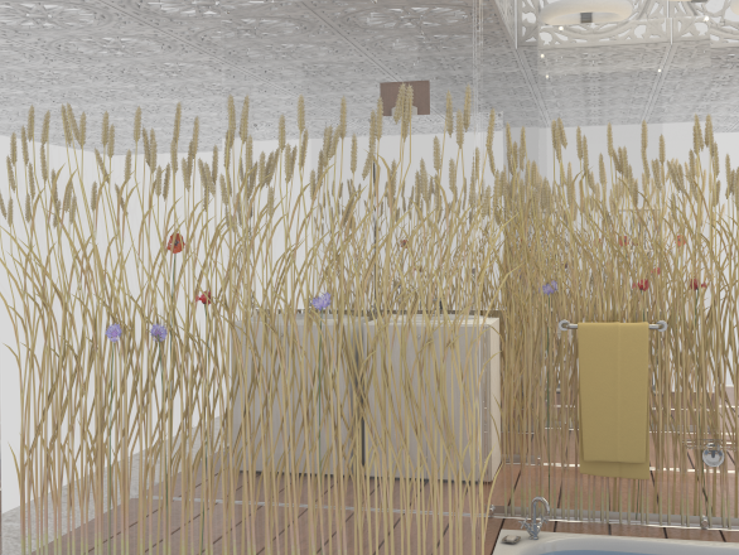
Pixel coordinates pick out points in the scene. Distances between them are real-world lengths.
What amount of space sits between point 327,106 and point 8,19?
1.26m

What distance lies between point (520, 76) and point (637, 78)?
1.59ft

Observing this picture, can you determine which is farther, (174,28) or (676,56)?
(676,56)

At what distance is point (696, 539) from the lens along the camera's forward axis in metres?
4.65

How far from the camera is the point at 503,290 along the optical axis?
16.2ft

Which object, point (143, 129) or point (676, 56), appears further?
point (676, 56)

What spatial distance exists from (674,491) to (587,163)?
55.9 inches

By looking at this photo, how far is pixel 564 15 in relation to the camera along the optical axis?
4.85 meters

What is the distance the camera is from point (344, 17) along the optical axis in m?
3.76

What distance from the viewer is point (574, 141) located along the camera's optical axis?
4.86 metres

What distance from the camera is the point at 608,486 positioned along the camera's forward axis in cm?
487

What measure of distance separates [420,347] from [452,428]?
28 centimetres

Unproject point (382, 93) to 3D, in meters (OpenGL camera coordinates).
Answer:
(0.04, 0.61, -3.75)

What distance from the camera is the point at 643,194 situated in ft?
15.8

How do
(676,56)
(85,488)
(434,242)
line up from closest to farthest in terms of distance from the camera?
(434,242), (85,488), (676,56)

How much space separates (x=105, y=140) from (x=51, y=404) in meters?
0.98

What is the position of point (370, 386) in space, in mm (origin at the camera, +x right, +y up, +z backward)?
(0, -366, -3783)

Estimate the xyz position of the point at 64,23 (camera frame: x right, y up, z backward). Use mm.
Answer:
(-1104, 923, -3966)

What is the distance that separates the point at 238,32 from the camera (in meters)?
3.84

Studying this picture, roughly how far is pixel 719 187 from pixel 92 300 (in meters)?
2.60

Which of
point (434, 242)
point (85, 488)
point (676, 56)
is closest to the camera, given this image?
point (434, 242)

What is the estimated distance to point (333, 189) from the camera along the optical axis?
3.79 metres

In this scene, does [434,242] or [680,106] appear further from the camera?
[680,106]
